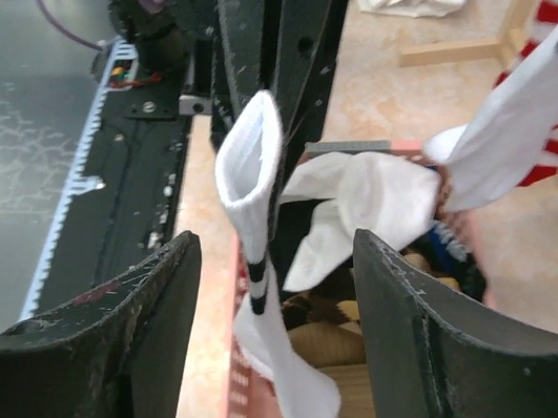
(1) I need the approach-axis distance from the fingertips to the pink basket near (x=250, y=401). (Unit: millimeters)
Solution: Approx. 27 mm.
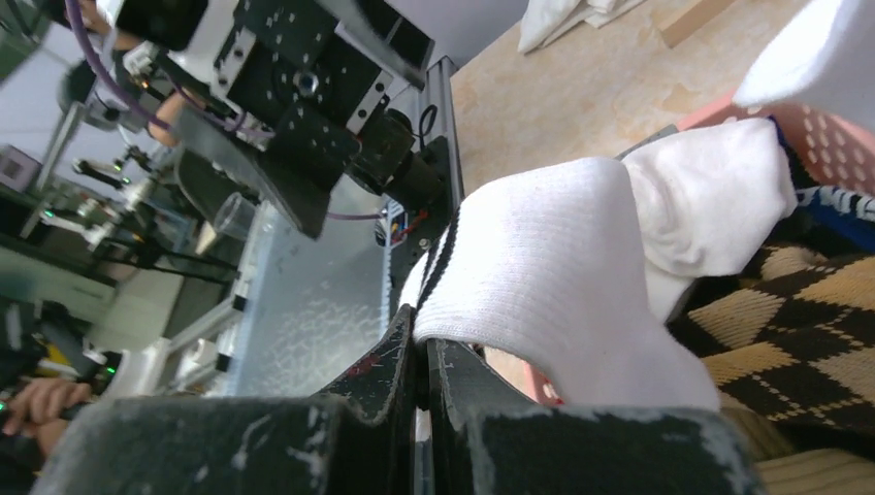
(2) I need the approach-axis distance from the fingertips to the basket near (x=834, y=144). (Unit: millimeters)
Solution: Approx. 119 mm.
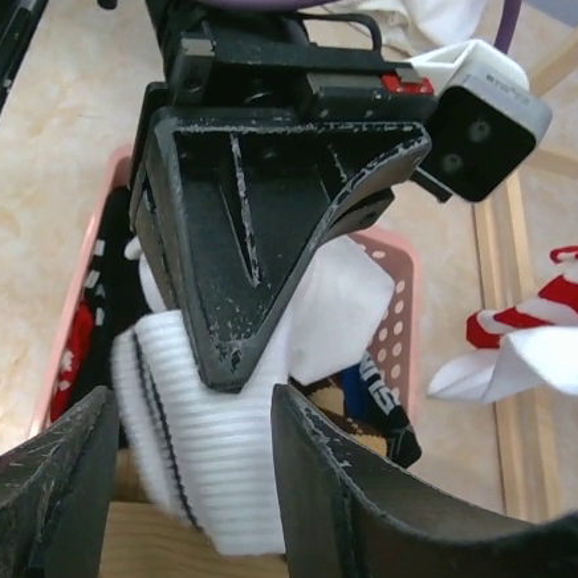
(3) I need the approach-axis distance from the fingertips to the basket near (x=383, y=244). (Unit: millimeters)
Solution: Approx. 198 mm.
